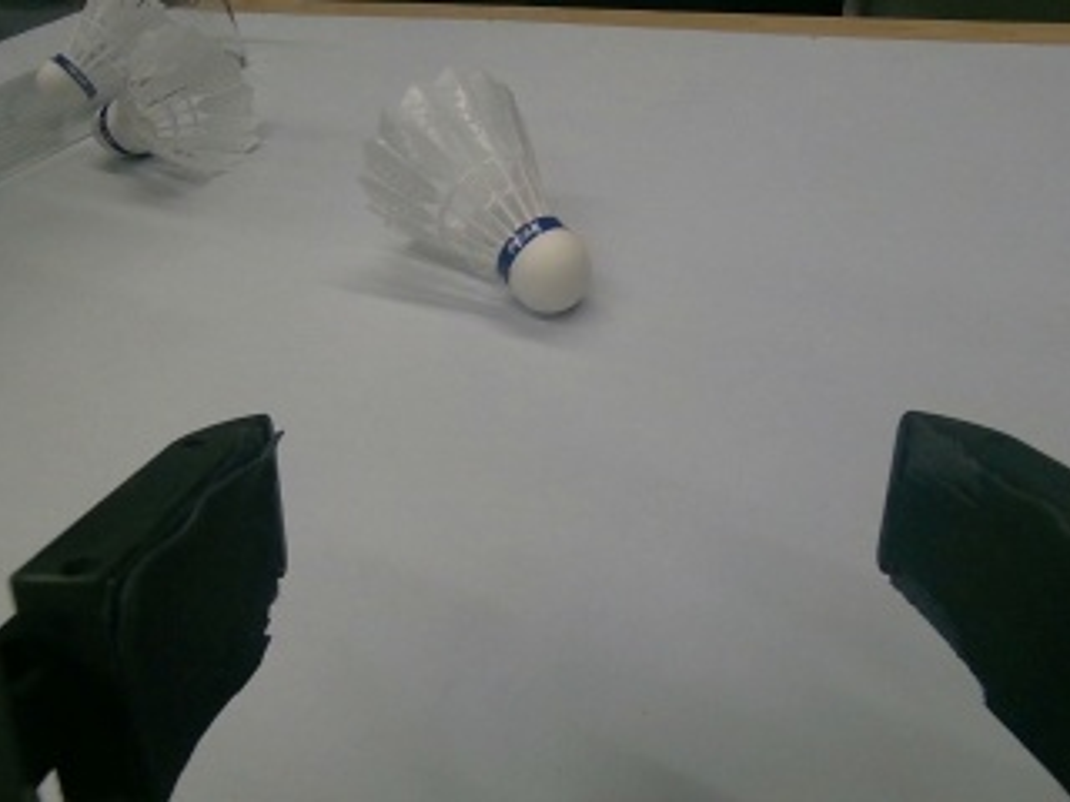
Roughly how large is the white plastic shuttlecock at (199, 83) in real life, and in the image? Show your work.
True size ≈ 5.9 cm
Edge pixels: (163, 157), (220, 43)
Size in the image = √((220 − 163)² + (157 − 43)²) = 127 px
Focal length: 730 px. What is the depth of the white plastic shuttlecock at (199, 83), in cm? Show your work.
Distance from the camera = focal length × true size / size in the image = 730 × 5.9 / 127 = 33.9 cm
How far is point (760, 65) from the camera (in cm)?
36.2
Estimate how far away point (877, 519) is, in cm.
16.1
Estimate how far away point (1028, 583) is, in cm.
7.2
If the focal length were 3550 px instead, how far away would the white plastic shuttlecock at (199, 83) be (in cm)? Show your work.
Distance from the camera = focal length × true size / size in the image = 3550 × 5.9 / 127 = 164.9 cm
